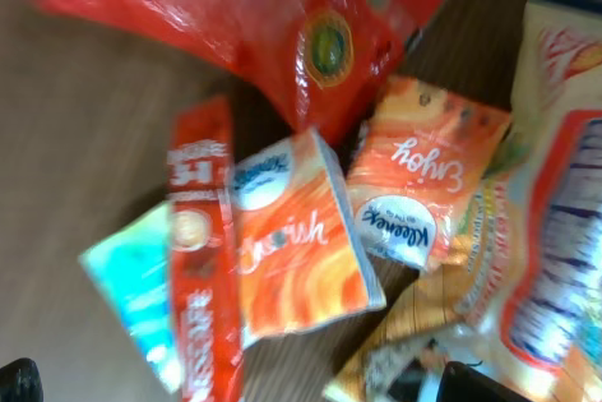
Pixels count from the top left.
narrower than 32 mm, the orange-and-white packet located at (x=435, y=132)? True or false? False
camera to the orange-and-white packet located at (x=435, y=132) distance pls About 16.0 cm from the camera.
